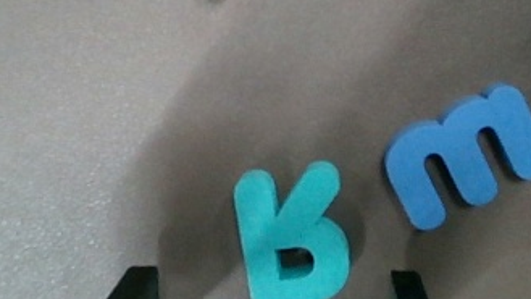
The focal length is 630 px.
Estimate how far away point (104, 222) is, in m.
0.16
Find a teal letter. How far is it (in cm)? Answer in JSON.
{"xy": [271, 228], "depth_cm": 15.1}
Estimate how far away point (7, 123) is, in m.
0.15
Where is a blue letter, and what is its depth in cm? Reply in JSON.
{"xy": [502, 110], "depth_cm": 14.6}
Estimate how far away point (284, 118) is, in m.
0.15
